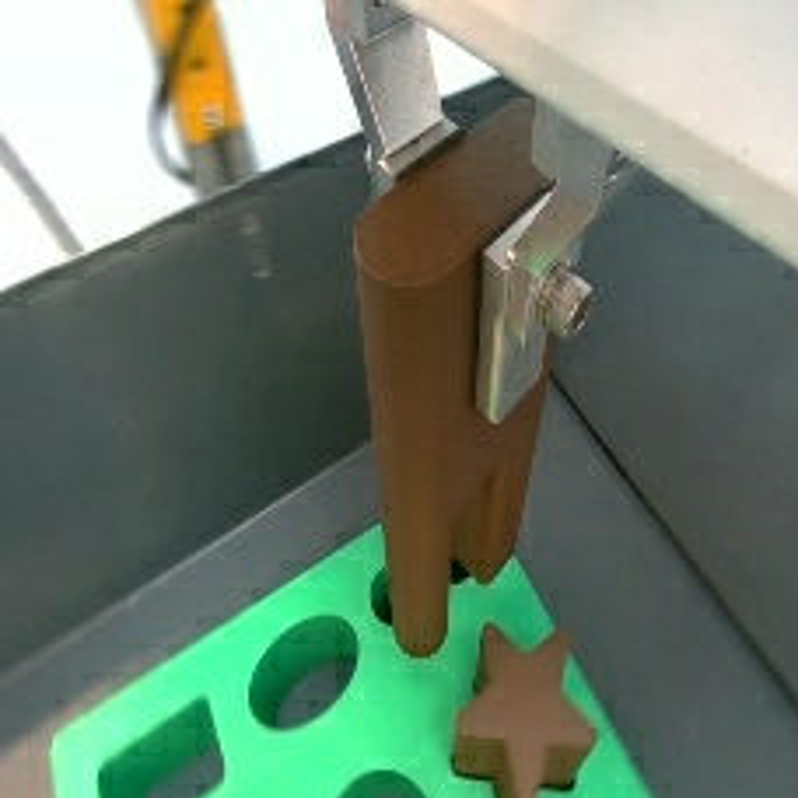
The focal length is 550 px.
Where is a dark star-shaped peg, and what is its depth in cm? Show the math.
Pixel: (519, 733)
Edge pixels: (459, 712), (590, 750)
Size in the image = sqrt((590 - 459)**2 + (750 - 712)**2) = 136 px
Real size ~ 5.0 cm
Depth = focal length * real size / size in the image = 550 * 5.0 / 136 = 20.2 cm
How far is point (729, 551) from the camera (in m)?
0.328
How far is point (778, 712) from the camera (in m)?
0.305
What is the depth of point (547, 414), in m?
0.400
